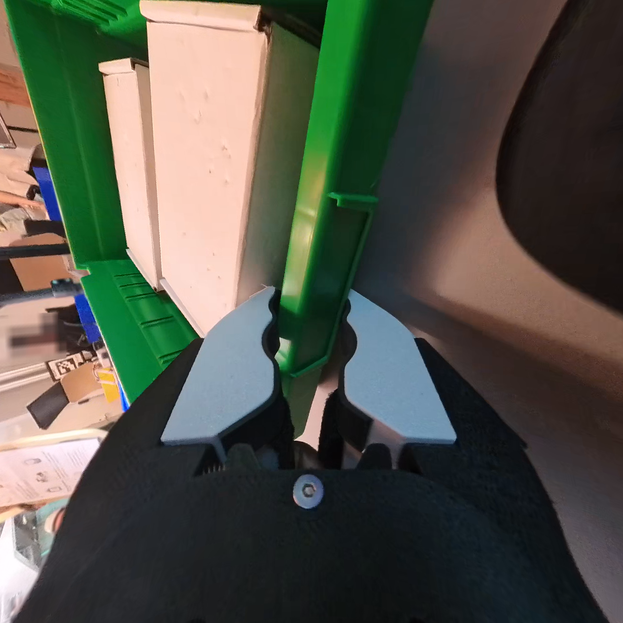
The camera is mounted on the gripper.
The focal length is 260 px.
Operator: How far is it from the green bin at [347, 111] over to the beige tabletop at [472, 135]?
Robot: Estimated: 53 mm.
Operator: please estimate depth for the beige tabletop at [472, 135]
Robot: I'd say 92 mm.
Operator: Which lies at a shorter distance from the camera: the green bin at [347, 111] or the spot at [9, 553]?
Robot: It's the green bin at [347, 111].
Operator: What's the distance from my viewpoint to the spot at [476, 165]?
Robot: It's 93 mm away.
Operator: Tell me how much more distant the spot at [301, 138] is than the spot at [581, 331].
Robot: It's 25 mm deeper.
